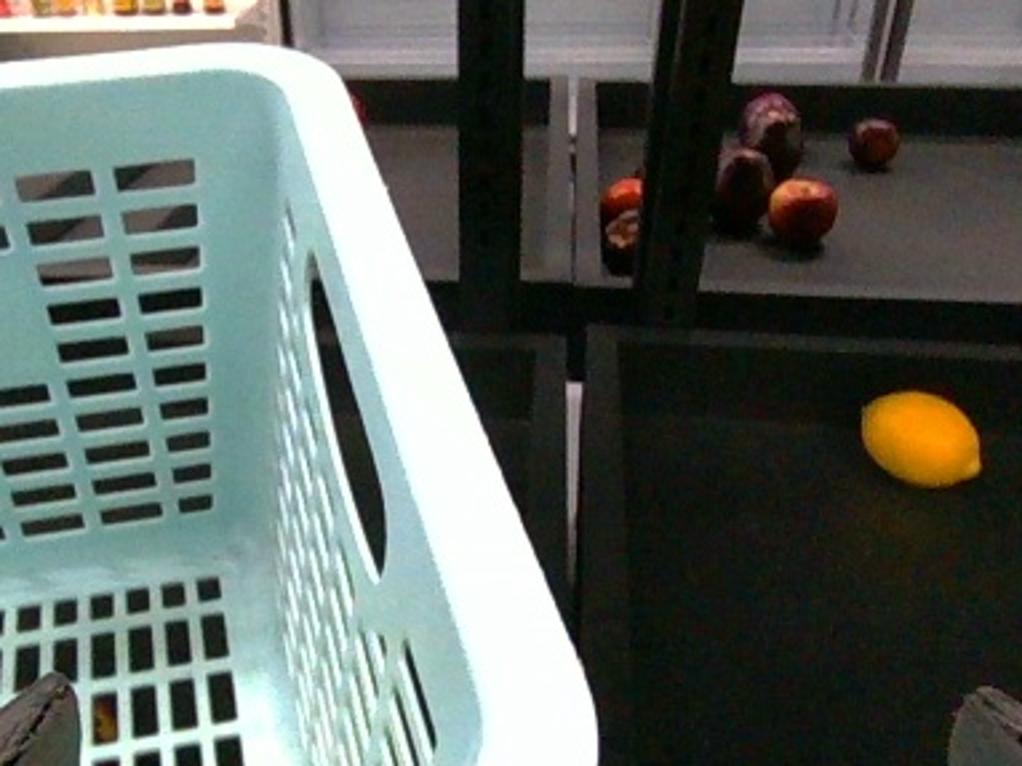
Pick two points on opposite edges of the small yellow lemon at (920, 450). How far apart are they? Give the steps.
Real size ~ 7.6 cm
Edges: (920, 391), (920, 487)
Size in the image = 487 - 391 = 96 px
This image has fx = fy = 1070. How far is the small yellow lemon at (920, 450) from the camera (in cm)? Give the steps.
Distance from the camera = focal length * real size / size in the image = 1070 * 7.6 / 96 = 84.7 cm
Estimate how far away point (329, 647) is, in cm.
29.1
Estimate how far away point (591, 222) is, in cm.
110.9
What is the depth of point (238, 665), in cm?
39.0
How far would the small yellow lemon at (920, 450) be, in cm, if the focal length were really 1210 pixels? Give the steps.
Distance from the camera = focal length * real size / size in the image = 1210 * 7.6 / 96 = 95.8 cm
